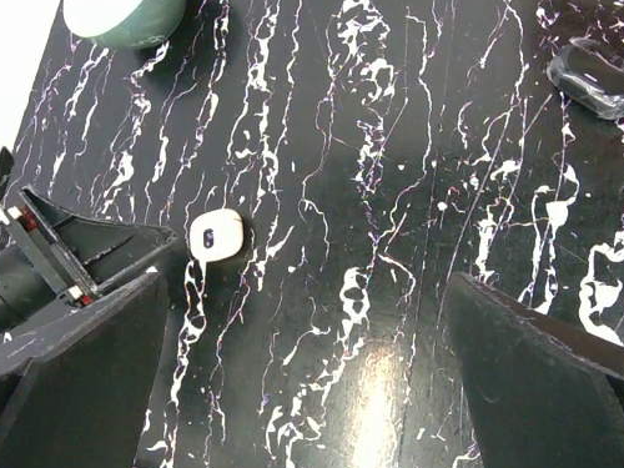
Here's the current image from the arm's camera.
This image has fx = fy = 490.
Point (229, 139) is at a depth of 49 centimeters.
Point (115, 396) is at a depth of 11 centimeters.
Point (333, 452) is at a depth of 37 centimeters.
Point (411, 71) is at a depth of 42 centimeters.
